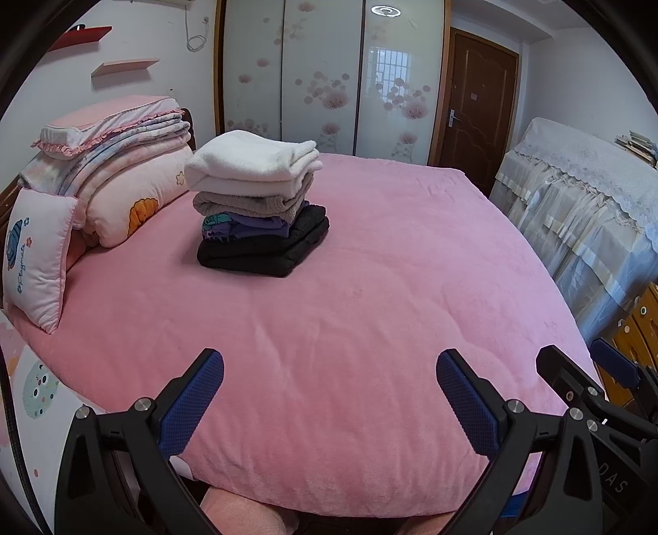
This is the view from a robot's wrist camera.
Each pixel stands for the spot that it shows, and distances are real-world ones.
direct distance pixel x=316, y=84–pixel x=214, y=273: 205.9 cm
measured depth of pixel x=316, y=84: 175.4 cm
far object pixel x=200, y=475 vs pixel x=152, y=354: pixel x=152, y=354
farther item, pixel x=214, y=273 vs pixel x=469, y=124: pixel x=469, y=124
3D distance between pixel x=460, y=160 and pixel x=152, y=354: 316.8 cm
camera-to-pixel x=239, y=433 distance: 29.0 cm
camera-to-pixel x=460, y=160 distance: 245.6 cm
